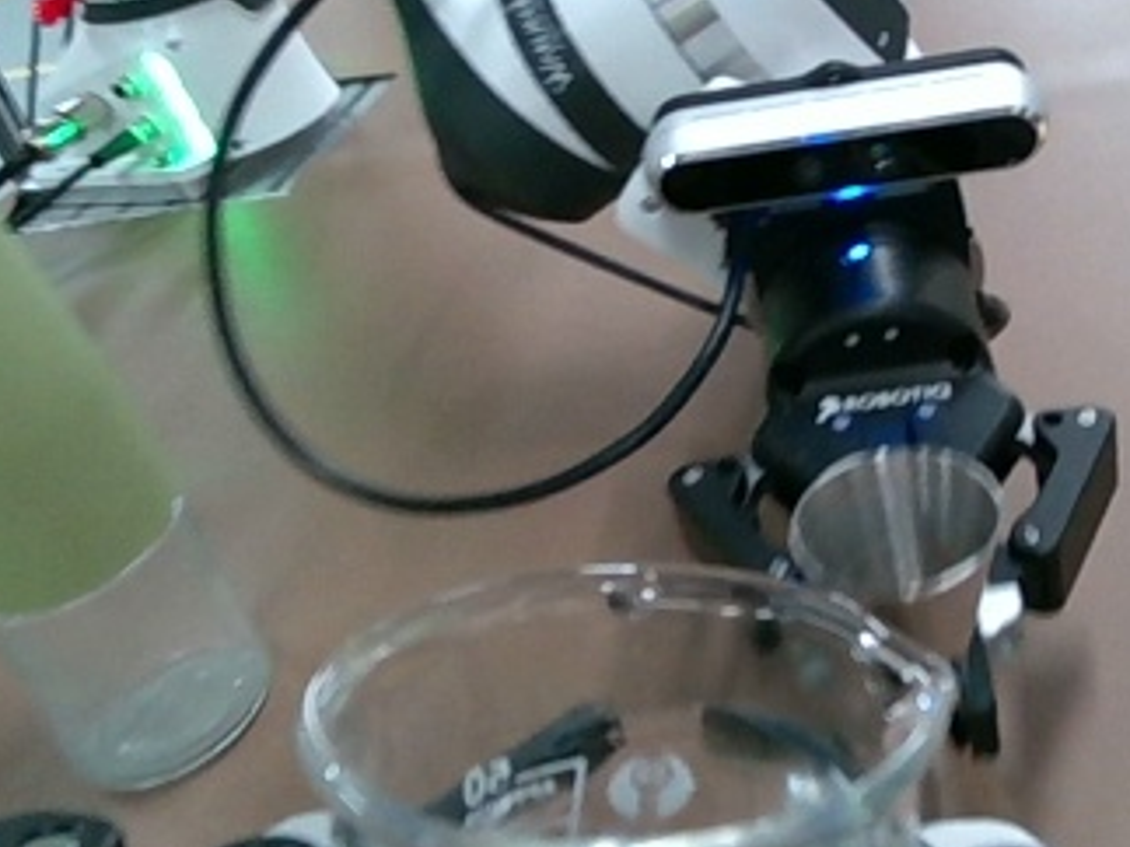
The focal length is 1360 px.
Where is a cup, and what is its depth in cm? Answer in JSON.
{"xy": [613, 789], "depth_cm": 16.6}
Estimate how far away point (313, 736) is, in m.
0.143
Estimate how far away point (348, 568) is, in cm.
53.8
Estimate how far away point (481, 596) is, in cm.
17.9
